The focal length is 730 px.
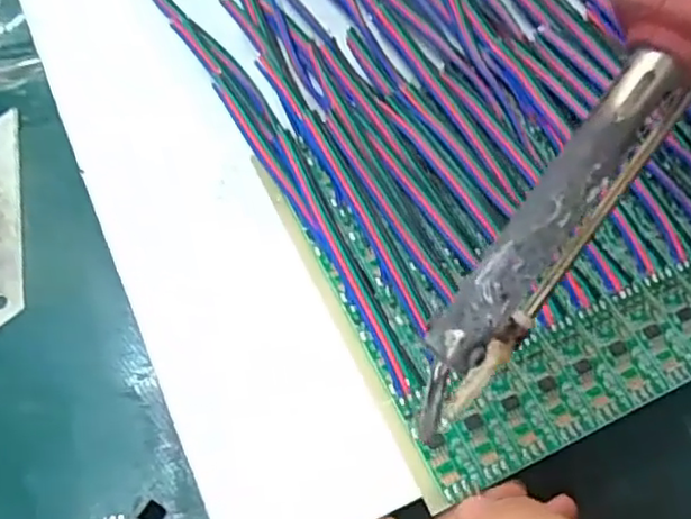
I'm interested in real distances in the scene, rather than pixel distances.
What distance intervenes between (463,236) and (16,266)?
0.166 meters

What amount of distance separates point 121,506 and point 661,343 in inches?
6.81

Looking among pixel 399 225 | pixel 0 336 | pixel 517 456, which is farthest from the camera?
pixel 0 336

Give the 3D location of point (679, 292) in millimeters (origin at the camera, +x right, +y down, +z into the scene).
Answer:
(102, 10, 220)

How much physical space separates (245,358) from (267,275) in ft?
0.090

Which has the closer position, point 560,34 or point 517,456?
point 517,456

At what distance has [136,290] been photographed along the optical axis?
231 millimetres

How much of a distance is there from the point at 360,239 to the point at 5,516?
0.143m

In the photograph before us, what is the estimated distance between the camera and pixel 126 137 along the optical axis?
0.257 metres

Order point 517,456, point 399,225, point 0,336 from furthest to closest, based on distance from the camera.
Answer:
1. point 0,336
2. point 399,225
3. point 517,456

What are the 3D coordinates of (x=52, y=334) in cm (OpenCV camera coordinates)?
(-10.5, 2.7, 26.5)

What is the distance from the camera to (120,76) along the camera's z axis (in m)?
0.271

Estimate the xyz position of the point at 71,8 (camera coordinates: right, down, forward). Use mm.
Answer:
(-107, -98, 289)

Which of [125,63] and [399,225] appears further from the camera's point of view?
[125,63]

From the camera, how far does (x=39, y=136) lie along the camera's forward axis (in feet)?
0.997

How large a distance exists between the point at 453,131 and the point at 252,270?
0.269 feet

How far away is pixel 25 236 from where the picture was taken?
0.283 m

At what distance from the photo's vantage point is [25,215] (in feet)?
0.941

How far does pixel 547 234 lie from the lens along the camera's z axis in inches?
6.20

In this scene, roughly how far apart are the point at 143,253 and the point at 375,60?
0.105 m

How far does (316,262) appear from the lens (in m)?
0.230

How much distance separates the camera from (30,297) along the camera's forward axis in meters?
0.270

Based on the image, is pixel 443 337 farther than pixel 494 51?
No
